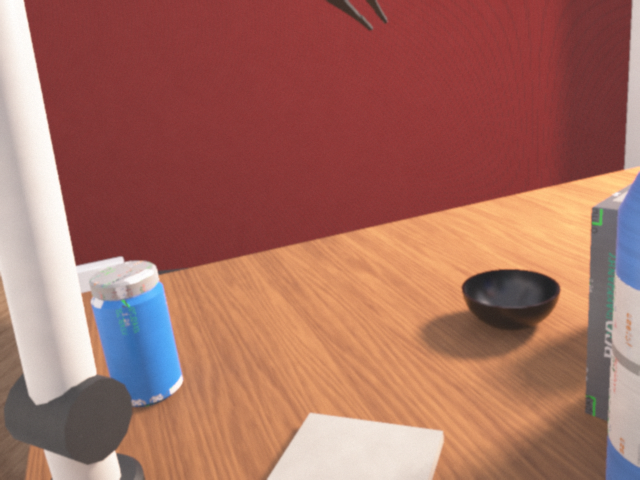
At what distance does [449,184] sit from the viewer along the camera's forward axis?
10.642 feet

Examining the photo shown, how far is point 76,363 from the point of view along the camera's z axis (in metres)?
0.374

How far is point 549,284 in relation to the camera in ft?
2.054

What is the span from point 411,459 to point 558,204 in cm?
63.9

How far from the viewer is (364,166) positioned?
322.8 cm

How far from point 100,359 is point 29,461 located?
160 mm

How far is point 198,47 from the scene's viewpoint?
10.043 ft

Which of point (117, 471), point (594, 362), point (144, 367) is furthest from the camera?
point (144, 367)

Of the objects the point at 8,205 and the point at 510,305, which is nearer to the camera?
the point at 8,205

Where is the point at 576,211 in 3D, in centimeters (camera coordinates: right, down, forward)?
(37.8, -4.2, 92.1)

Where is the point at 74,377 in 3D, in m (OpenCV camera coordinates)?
(-0.147, 0.082, 0.374)

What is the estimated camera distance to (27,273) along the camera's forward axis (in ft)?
1.149

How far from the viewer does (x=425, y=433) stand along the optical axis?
0.462 m

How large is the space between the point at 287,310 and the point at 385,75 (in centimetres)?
254.9

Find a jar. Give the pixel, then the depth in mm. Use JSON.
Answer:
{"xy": [136, 331], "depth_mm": 528}

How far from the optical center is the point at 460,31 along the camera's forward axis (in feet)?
9.821

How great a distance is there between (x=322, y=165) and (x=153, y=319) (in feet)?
8.996

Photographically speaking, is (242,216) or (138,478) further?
(242,216)
